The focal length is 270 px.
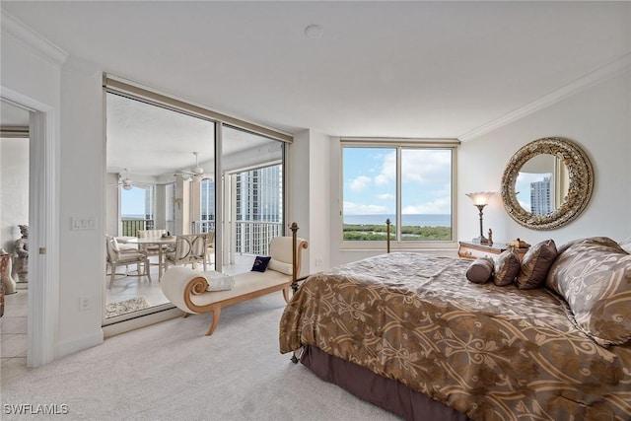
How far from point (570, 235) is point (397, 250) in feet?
7.81

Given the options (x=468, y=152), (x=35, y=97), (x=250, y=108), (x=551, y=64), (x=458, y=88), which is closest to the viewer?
(x=35, y=97)

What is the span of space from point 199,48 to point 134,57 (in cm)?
63

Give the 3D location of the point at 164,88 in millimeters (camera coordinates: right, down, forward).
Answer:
(-1647, -1331, 2902)

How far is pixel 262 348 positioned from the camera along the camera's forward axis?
7.98ft

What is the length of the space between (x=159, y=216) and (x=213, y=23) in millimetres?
2442

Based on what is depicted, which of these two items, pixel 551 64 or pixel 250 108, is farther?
pixel 250 108

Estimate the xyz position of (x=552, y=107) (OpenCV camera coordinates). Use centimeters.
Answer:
(278, -120, 312)

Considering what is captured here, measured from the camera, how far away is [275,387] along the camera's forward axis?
6.17ft

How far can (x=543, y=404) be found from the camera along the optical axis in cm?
113

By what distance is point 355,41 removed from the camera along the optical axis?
2.10m

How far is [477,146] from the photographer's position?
443 centimetres

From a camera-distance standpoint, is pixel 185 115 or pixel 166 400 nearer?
pixel 166 400

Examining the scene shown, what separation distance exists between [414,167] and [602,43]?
117 inches

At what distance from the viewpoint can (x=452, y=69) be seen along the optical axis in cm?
249

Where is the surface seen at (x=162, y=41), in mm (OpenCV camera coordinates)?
(-1207, -1327, 2100)

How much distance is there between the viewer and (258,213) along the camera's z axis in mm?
4816

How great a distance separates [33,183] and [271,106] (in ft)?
8.00

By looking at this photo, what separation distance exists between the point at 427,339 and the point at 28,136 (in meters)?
3.46

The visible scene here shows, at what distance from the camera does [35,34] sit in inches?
78.0

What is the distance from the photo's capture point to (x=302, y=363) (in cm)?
213

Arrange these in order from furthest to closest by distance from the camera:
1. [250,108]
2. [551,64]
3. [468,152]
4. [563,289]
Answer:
[468,152] → [250,108] → [551,64] → [563,289]

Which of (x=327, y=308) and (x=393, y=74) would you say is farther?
(x=393, y=74)
